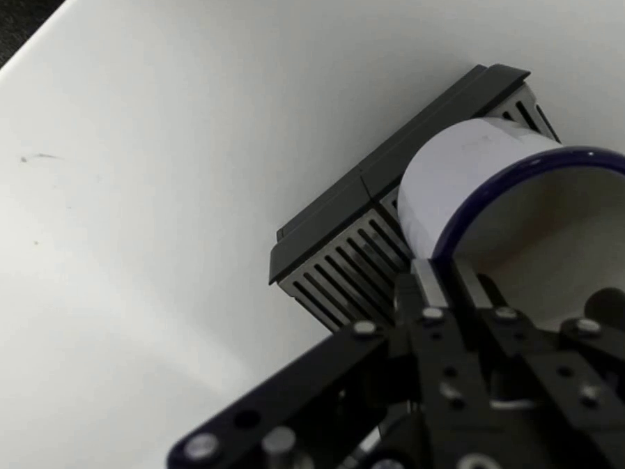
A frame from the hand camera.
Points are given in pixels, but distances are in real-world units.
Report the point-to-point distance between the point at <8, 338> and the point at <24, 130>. 153 millimetres
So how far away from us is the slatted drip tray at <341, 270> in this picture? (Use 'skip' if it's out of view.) 255 millimetres
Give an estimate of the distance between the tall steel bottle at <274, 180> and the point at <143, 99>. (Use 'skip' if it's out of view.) skip
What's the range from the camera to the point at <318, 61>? 281 millimetres
